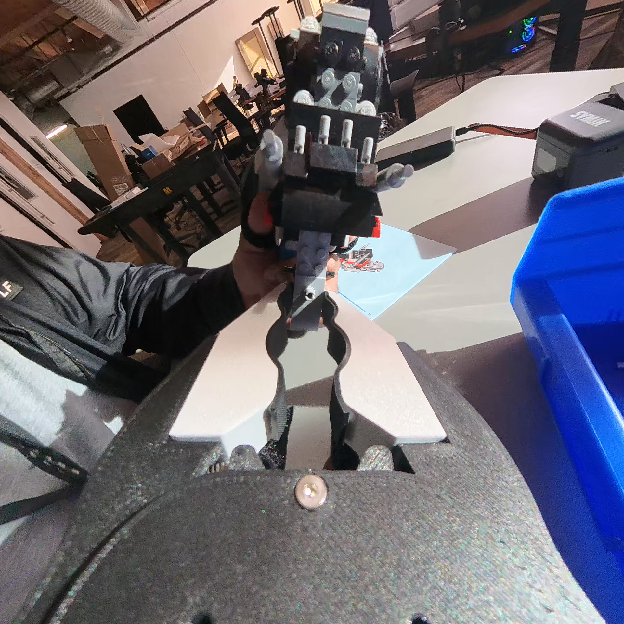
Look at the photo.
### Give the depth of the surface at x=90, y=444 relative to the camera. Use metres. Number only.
0.251

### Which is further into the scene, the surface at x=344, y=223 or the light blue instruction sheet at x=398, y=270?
light blue instruction sheet at x=398, y=270

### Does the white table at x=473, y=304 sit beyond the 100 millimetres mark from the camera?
Yes

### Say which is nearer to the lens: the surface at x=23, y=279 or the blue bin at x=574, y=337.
blue bin at x=574, y=337

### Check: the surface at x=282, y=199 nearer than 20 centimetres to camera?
Yes

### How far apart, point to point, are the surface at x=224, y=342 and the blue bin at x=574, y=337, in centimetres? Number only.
17.7

